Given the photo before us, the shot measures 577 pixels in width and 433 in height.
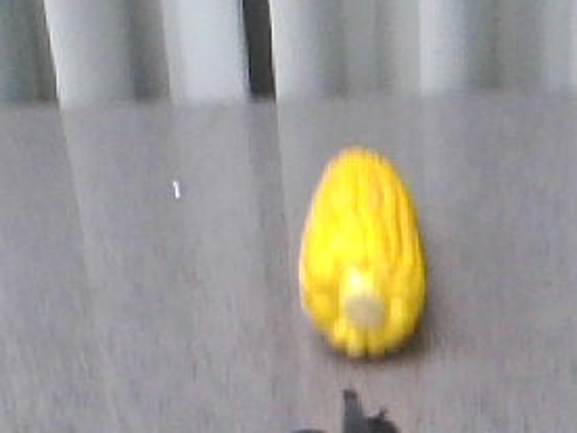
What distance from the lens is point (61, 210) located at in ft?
1.94

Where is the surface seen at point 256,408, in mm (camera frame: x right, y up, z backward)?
(-12, -70, -375)

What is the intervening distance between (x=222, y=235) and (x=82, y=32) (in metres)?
0.33

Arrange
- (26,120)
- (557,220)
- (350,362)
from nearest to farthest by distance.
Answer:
1. (350,362)
2. (557,220)
3. (26,120)

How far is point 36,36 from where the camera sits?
0.83 metres

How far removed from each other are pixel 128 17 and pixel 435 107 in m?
0.25

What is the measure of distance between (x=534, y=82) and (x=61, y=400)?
1.605ft

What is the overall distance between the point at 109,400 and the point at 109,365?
1.11 inches

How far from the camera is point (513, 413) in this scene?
1.180ft

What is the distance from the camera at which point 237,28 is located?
786 mm

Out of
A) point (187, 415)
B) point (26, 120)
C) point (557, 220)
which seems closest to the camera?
point (187, 415)

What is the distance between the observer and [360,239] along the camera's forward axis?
1.296 ft

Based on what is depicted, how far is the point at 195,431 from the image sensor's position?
0.36 meters

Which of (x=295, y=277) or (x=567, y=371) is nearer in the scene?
(x=567, y=371)

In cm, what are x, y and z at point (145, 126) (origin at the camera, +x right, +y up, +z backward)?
(-10.3, 6.5, -74.6)

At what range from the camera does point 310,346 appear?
417 mm

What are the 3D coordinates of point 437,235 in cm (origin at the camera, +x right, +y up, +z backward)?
(7.5, -0.9, -51.6)

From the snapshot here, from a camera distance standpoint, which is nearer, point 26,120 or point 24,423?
point 24,423

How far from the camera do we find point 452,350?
405 millimetres

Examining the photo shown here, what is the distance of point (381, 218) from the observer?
1.364 feet

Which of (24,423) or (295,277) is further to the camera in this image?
(295,277)

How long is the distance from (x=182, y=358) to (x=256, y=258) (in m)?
0.10

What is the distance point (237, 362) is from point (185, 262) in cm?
10.8
